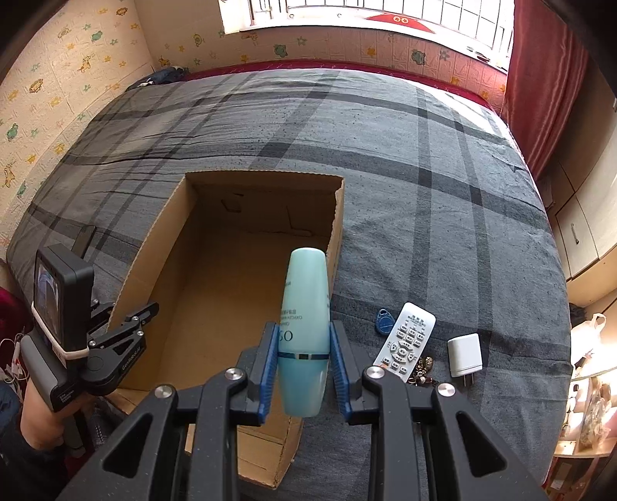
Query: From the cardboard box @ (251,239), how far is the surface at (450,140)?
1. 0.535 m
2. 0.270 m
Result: 1.
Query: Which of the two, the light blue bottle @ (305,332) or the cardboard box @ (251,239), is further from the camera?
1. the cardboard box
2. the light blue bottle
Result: 1.
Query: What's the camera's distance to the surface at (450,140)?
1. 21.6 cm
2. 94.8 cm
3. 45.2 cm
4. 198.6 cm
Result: 3.
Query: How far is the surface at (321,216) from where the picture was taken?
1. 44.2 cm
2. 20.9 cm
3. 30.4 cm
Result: 3.
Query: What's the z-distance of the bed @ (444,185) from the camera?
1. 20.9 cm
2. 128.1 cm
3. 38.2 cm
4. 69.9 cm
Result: 3.
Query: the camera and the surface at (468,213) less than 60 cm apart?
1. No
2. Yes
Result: 2.
